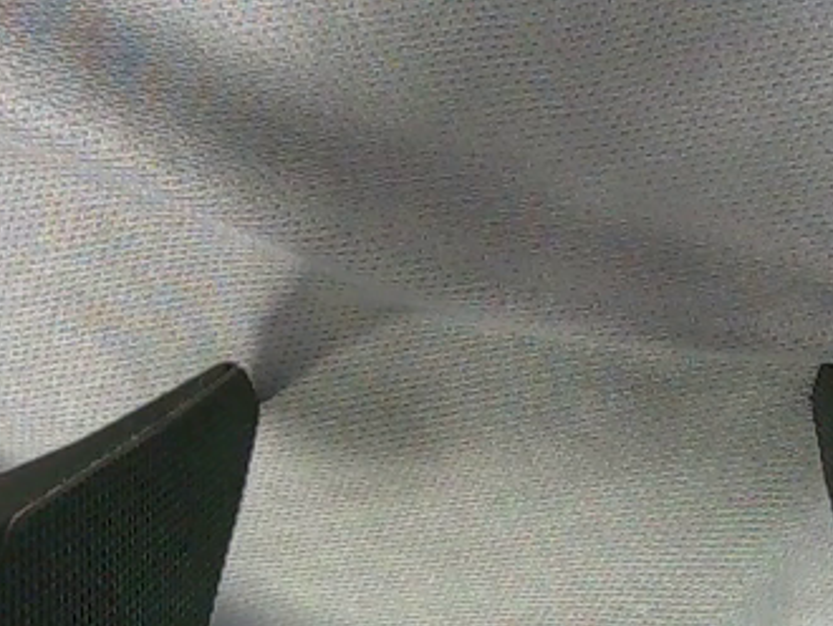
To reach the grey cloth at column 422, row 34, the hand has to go left.
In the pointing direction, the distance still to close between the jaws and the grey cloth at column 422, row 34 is 1 inch.
